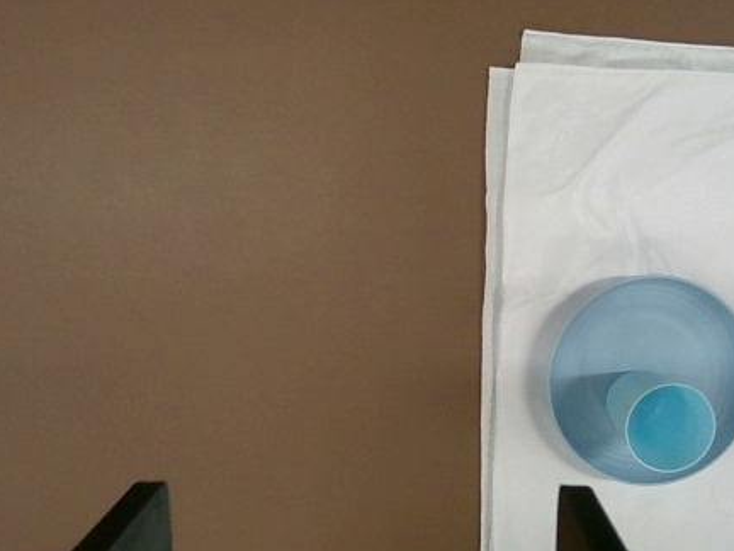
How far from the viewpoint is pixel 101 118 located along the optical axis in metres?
0.620

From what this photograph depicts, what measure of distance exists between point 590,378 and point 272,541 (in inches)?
13.48

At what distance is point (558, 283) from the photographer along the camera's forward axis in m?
0.615

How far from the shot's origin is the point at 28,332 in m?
0.631

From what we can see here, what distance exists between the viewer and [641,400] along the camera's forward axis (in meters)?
0.595

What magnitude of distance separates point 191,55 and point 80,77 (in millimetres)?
103

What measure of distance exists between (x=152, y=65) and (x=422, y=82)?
0.250 m

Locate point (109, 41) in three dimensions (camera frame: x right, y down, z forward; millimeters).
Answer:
(-236, -215, 616)

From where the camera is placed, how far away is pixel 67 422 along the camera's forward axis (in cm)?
63.5

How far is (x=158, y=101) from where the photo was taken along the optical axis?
618mm

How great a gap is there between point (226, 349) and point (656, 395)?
397mm

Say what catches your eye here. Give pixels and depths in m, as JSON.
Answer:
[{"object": "blue cup", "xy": [666, 424], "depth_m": 0.575}, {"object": "blue plate", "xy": [621, 342], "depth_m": 0.613}]

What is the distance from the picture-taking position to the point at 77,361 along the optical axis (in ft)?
2.073

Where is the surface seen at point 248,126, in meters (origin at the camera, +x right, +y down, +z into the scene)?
(-0.109, -0.138, 0.617)

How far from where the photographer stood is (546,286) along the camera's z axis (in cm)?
61.6
